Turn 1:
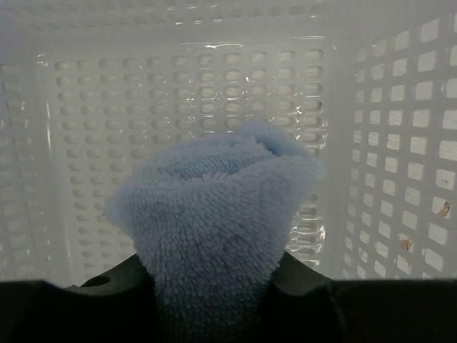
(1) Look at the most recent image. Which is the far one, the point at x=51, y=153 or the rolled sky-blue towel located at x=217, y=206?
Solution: the point at x=51, y=153
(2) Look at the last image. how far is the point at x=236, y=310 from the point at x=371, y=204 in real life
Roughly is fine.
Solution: approx. 9 centimeters
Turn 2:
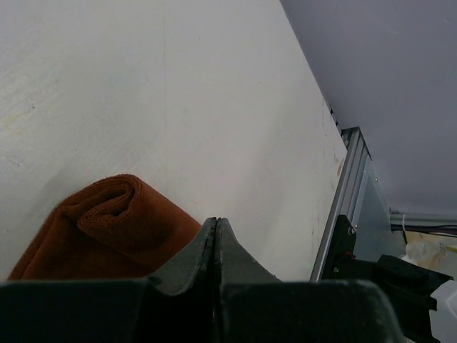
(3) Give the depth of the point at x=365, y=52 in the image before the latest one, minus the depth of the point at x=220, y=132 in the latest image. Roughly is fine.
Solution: -15 centimeters
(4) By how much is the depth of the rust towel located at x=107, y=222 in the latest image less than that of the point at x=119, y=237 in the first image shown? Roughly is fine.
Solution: 4 centimeters
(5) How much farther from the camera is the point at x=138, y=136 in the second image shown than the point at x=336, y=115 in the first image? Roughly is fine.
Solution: 6 centimeters
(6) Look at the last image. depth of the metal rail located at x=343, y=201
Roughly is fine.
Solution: approx. 49 centimeters
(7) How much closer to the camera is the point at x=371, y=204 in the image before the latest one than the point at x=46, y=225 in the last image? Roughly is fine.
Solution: 3 centimeters
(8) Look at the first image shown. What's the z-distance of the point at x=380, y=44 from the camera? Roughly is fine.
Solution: approx. 12 centimeters
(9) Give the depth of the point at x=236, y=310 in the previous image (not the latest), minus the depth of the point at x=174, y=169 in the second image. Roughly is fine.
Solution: -16 centimeters
